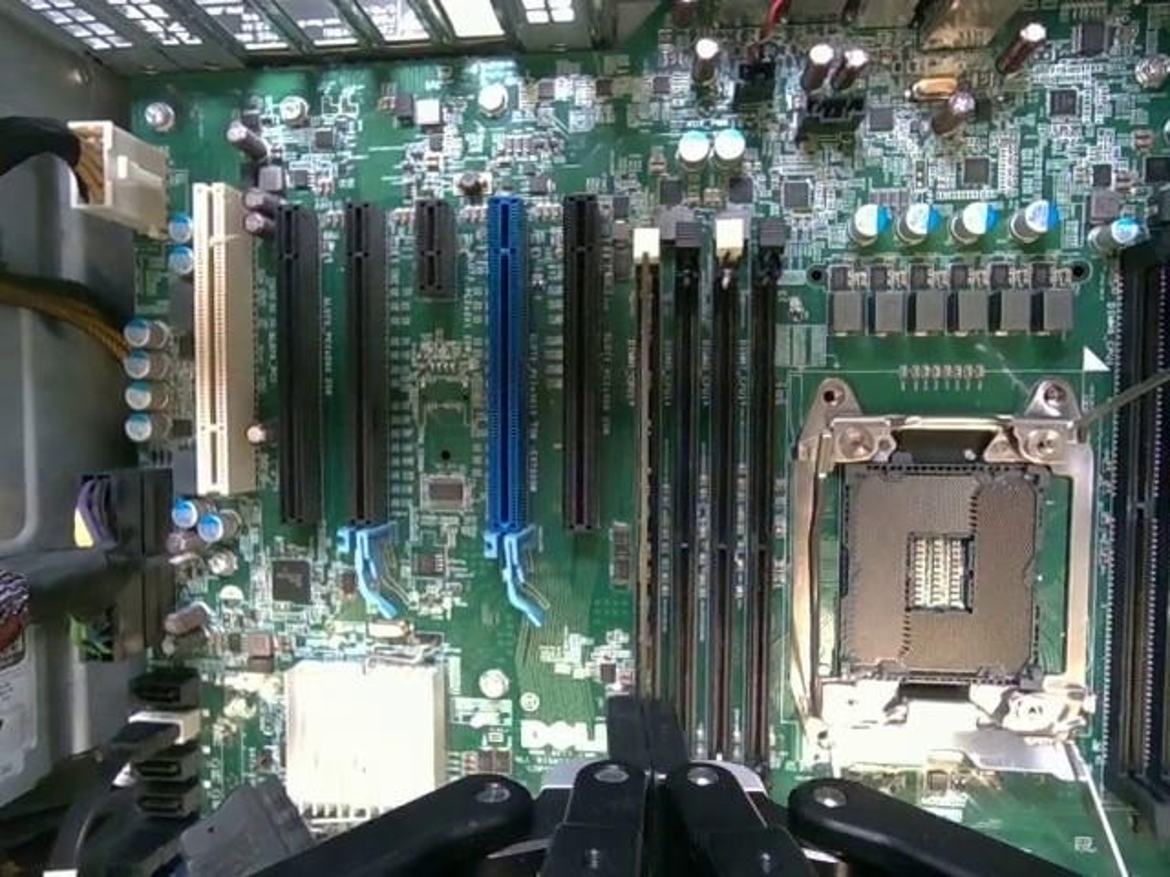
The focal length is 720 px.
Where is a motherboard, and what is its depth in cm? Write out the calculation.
Pixel: (671, 364)
Endpoints: (132, 437), (1158, 437)
Size in pixels = 1158 − 132 = 1026 px
Physical size ≈ 27.9 cm
Depth = focal length × physical size / size in pixels = 720 × 27.9 / 1026 = 19.6 cm
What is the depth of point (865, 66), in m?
0.181
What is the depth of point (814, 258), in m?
0.193
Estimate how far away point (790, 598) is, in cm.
19.7
